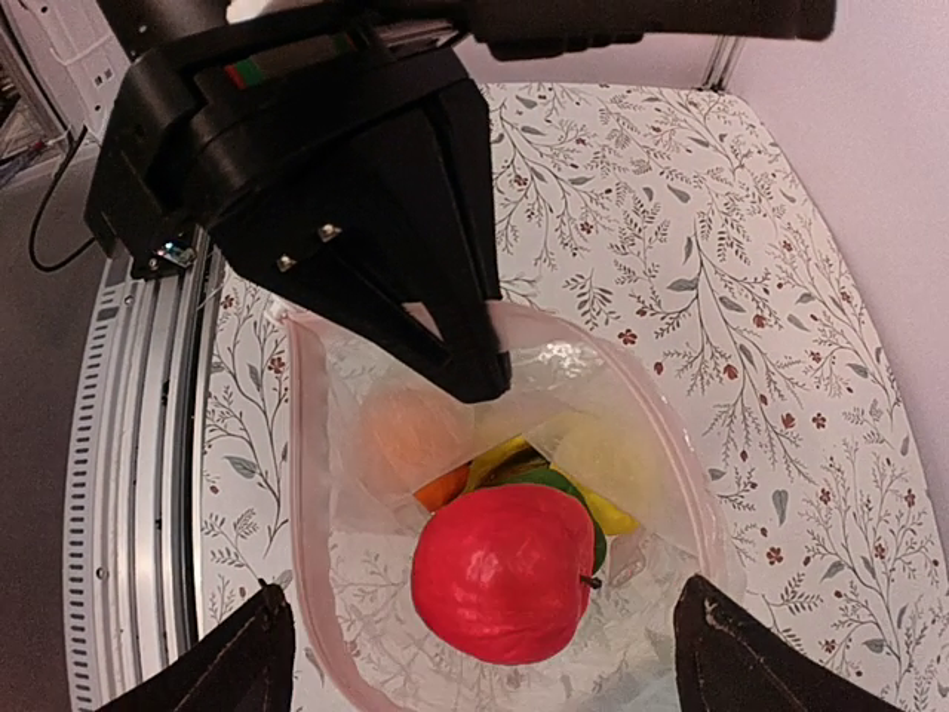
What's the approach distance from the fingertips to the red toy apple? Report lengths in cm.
5.0 cm
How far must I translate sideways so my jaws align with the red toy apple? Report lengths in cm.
0.7 cm to the right
